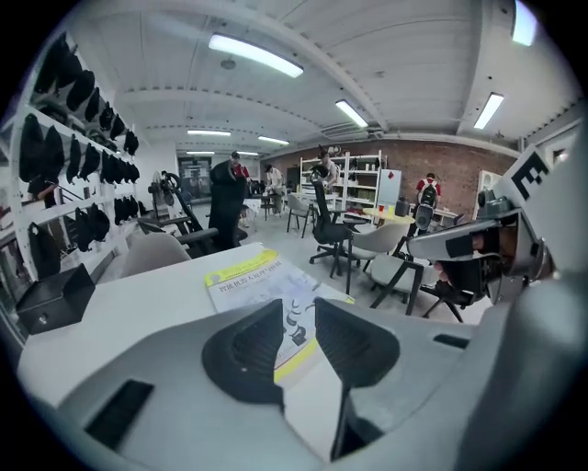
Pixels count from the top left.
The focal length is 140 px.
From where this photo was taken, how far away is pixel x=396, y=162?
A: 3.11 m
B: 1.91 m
A
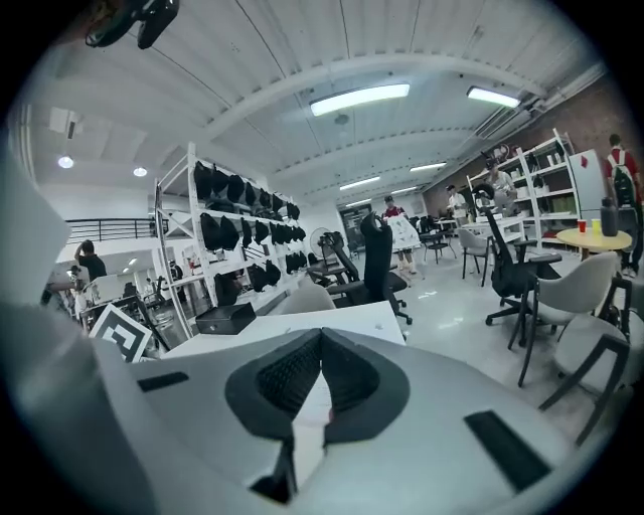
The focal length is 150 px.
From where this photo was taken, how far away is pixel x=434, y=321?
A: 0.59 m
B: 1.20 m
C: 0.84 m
B
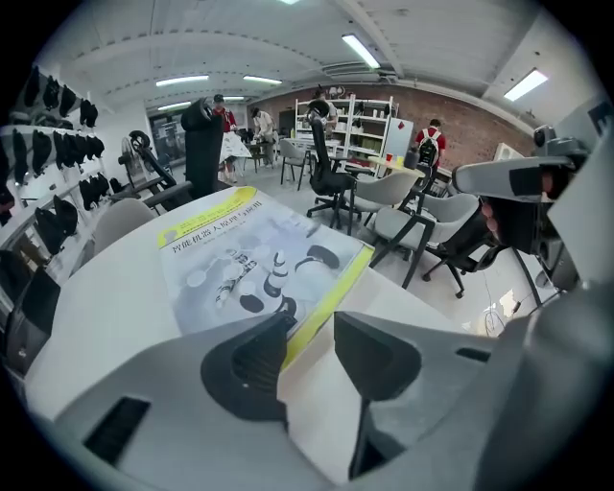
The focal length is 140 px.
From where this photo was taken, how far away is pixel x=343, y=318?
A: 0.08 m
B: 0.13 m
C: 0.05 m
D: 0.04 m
A
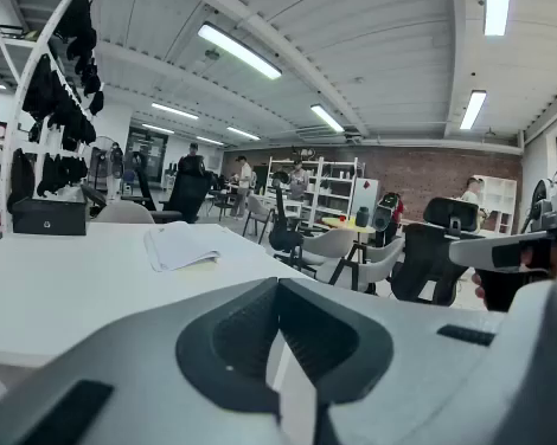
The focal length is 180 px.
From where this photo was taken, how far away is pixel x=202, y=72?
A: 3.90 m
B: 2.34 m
B
